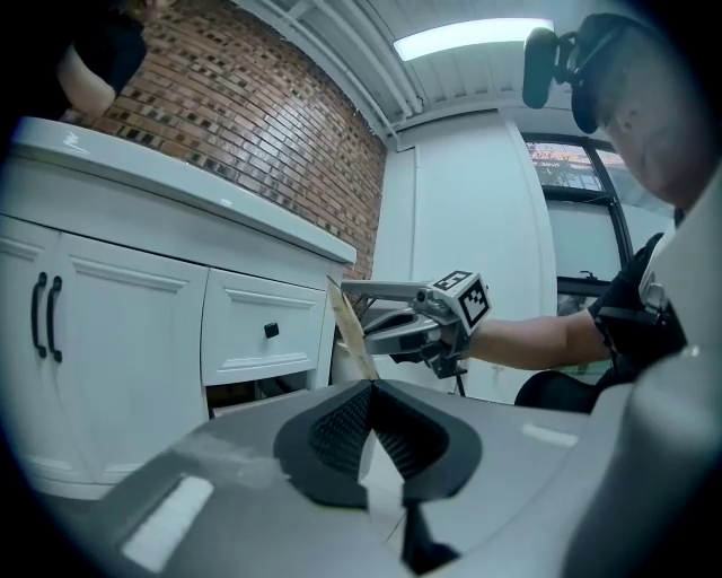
[request] I'd like the distance from the camera to the packet at x=348, y=322. In mm, please.
[reply] 199 millimetres.
[request] Point x=226, y=350 or point x=364, y=283, which one's closer?
[reply] The closer one is point x=226, y=350.
[request] Please tell me the depth of point x=417, y=352 as seen from the camera. In mm, please.
[reply] The camera is 259 millimetres from point x=417, y=352.
[request] For this image, determine the depth of point x=466, y=335. In mm, please.
[reply] Maybe 210 millimetres.
[request] Next: point x=329, y=336 or point x=436, y=231, which is closer to the camera?
[reply] That's point x=329, y=336.
[request] distance from camera to point x=340, y=272? In mm, please.
[reply] It's roughly 492 millimetres from the lens.
